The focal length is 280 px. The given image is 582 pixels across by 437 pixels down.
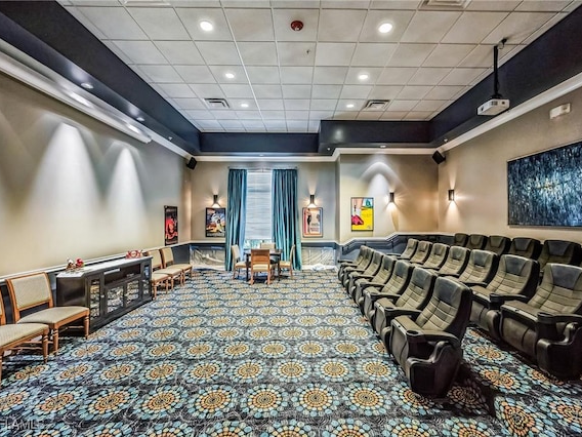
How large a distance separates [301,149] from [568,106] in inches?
216

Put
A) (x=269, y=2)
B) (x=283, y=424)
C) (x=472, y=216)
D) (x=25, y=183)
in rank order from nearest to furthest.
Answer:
(x=283, y=424) → (x=269, y=2) → (x=25, y=183) → (x=472, y=216)

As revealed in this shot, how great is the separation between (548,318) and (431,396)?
1.28 metres

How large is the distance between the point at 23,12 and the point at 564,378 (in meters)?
6.03

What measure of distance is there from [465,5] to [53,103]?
540 cm

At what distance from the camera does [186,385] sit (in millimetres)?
2642

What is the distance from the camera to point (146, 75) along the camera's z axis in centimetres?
470

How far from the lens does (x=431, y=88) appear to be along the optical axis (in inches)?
199

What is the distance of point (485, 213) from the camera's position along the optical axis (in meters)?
5.78

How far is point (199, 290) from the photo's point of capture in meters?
6.12

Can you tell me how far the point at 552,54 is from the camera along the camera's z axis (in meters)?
3.34

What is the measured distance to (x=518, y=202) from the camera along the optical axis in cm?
481

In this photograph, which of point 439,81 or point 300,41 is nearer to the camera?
point 300,41

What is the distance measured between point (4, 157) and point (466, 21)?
224 inches

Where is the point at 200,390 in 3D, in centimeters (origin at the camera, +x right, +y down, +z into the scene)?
(-81, 155, 256)

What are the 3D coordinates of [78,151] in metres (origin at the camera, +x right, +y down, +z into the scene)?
(-3.32, -1.05, 4.52)

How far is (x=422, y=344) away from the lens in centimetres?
234

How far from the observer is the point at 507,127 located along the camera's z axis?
512 cm

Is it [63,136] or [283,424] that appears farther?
[63,136]

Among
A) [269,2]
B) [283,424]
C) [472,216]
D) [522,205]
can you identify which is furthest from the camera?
[472,216]

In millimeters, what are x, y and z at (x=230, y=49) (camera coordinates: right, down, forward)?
(-838, -2347, 3921)

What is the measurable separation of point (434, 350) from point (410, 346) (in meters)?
0.19
